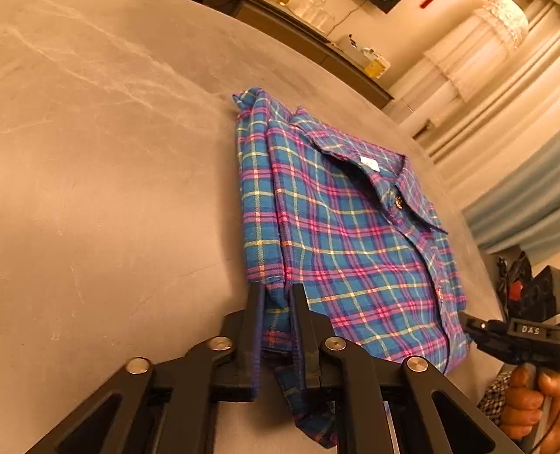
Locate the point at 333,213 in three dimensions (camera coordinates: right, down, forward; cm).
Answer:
(3.6, -0.9, 17.8)

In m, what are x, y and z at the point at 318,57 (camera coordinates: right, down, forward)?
(0.226, -0.949, 1.291)

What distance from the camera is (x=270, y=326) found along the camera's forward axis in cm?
11.8

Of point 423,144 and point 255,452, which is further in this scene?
point 423,144

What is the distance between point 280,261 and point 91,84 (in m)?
0.176

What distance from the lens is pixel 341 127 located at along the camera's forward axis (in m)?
0.355

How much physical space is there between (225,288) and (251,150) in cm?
8.6

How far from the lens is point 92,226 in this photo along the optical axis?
0.332 feet

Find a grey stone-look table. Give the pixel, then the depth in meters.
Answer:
(79, 160), 0.110 meters

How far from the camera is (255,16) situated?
1.033m

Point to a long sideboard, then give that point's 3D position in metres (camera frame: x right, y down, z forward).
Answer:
(282,29), at (0.023, -1.016, 1.118)

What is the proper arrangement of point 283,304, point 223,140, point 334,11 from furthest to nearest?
point 334,11
point 223,140
point 283,304

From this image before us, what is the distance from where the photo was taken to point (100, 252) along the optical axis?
99mm

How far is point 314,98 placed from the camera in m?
0.357

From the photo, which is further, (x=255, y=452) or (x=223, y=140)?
(x=223, y=140)

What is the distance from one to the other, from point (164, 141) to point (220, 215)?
61 millimetres

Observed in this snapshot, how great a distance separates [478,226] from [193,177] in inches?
76.41

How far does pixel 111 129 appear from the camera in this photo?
5.16 inches

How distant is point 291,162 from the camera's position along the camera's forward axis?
0.546ft
